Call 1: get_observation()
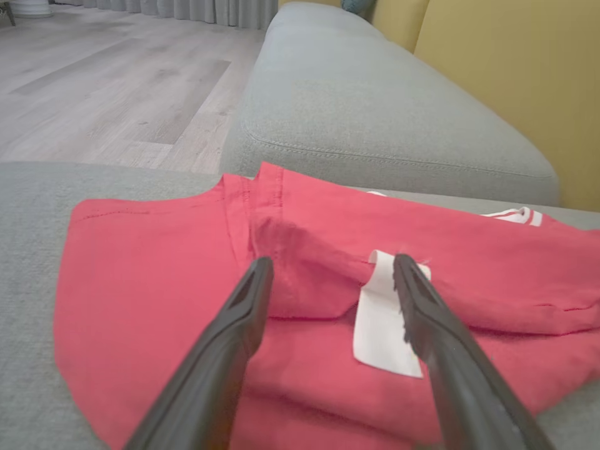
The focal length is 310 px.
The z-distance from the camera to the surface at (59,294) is 15 cm.
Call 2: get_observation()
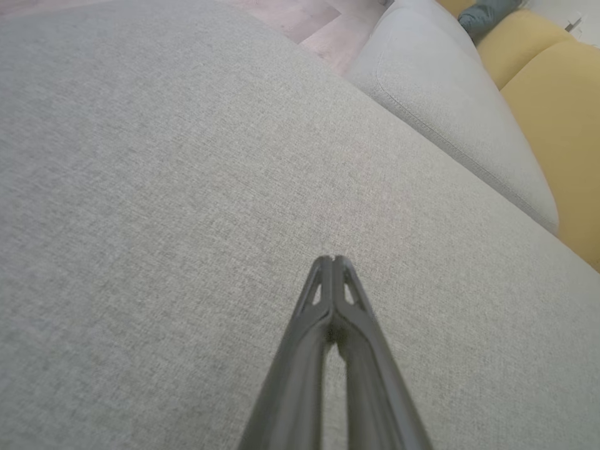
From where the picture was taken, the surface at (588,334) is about 26 cm away.
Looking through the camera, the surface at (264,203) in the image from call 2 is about 19 cm away.
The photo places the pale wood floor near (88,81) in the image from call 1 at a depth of 145 cm.
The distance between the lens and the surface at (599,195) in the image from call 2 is 61 cm.
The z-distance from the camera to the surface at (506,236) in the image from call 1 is 18 cm.
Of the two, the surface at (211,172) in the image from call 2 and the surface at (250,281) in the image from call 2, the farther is the surface at (211,172) in the image from call 2.
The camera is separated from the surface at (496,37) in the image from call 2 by 172 cm.
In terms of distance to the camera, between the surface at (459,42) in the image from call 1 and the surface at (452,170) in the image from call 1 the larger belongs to the surface at (459,42) in the image from call 1.
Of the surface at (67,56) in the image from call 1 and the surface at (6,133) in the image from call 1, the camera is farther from the surface at (67,56) in the image from call 1.
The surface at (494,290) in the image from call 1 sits 16 cm from the camera.
